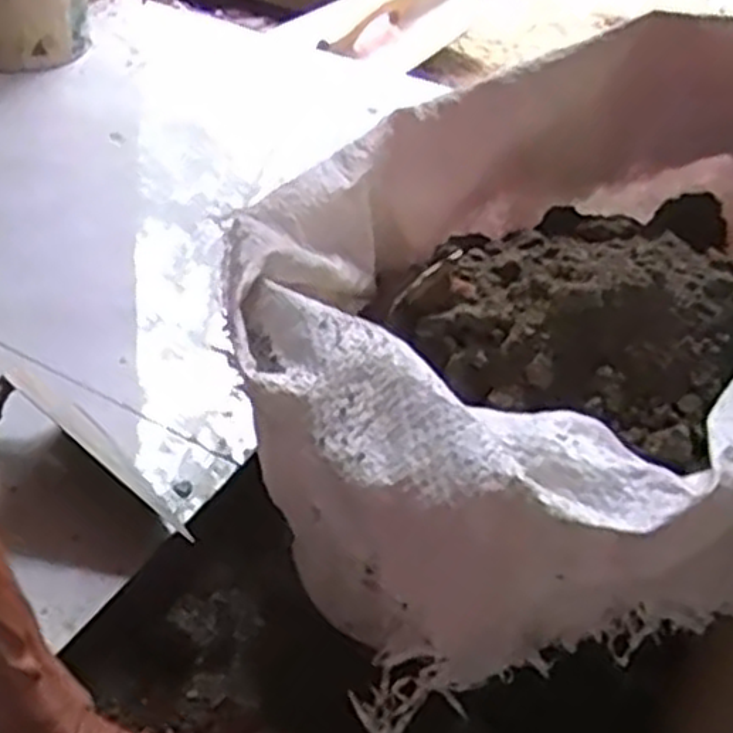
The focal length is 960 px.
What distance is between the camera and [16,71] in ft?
3.24

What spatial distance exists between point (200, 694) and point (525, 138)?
35.4 cm

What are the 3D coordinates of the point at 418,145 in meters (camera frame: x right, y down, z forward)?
(0.027, -0.120, 0.533)

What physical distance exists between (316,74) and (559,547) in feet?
3.52

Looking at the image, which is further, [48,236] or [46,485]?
[48,236]

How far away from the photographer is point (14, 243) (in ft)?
2.35

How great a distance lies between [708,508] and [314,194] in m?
0.28

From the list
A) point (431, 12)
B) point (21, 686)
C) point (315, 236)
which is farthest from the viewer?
point (431, 12)

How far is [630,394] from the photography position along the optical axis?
431 mm

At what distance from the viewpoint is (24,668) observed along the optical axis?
38.0 cm

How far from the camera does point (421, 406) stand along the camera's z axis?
0.33 m

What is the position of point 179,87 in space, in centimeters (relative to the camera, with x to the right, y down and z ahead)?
(-23.2, -34.5, 117.6)

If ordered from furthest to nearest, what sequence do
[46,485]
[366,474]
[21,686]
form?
[46,485], [21,686], [366,474]

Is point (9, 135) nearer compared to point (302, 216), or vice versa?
point (302, 216)

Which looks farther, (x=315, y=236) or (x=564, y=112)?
(x=564, y=112)

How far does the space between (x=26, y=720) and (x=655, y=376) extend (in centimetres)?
30.2

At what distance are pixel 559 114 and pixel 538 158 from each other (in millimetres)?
29

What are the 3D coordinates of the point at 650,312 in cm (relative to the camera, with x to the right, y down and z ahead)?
(12.1, -2.3, 43.4)

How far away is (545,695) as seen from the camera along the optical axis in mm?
475

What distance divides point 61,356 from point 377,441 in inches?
13.89

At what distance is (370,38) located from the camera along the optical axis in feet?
4.18

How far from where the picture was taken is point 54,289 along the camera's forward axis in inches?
26.39

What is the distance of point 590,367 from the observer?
0.43 m
